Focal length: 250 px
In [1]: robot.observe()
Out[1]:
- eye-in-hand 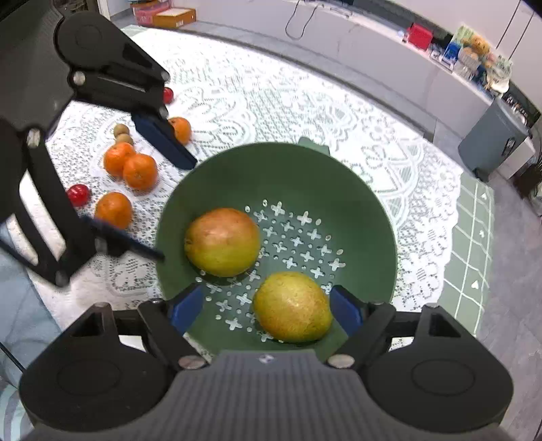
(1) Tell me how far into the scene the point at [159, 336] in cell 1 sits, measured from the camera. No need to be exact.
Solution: 7 centimeters
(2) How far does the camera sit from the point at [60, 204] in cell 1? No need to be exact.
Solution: 9 centimeters
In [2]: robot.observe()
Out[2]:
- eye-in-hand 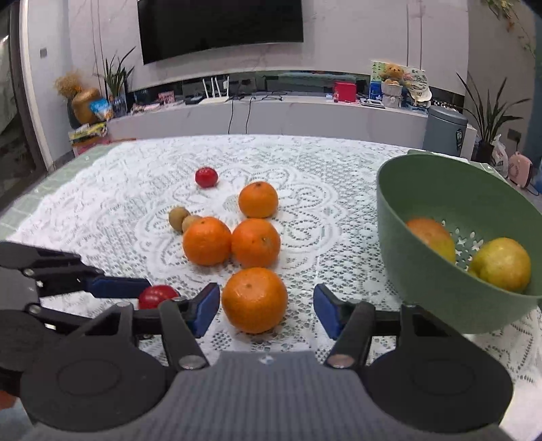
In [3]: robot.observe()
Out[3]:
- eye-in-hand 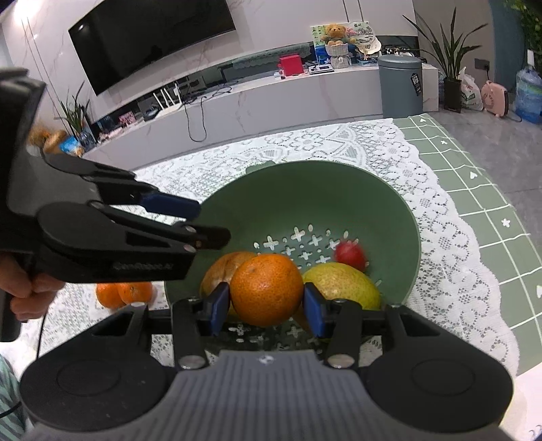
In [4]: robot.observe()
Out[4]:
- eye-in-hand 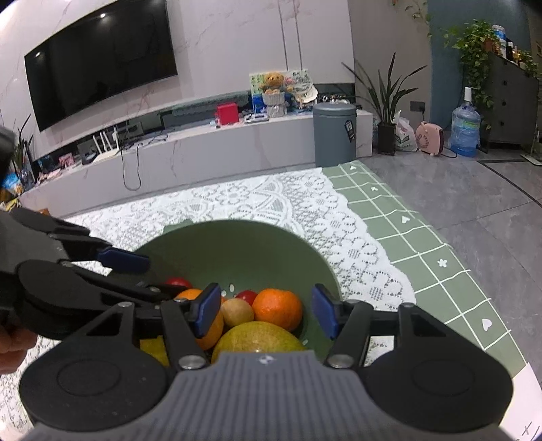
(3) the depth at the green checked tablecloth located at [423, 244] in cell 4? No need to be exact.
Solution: 29 centimeters
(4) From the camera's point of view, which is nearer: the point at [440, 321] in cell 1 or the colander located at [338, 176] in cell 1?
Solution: the point at [440, 321] in cell 1
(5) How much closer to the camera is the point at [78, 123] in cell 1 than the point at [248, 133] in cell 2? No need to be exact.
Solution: 123 centimeters
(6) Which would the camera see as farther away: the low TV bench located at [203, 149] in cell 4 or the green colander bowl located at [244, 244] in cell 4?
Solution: the low TV bench
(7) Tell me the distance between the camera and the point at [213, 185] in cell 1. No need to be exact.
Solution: 24 centimeters
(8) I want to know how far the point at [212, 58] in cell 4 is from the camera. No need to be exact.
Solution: 135 centimeters
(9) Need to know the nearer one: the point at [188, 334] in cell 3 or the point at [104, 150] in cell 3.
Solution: the point at [188, 334] in cell 3
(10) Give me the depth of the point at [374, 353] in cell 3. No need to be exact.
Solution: 17 centimeters
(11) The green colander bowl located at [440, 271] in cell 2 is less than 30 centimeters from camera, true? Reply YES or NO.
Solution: YES
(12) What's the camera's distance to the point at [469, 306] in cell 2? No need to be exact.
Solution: 11 centimeters
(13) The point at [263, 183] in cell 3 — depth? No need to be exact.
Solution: 26 centimeters
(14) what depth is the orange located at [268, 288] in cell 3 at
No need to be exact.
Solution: 13 centimeters
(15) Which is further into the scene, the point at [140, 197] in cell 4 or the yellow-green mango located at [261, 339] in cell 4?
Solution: the point at [140, 197] in cell 4
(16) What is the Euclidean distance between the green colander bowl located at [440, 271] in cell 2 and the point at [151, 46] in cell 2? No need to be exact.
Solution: 213 centimeters
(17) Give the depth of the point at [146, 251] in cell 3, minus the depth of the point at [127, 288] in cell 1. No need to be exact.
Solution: -13 centimeters
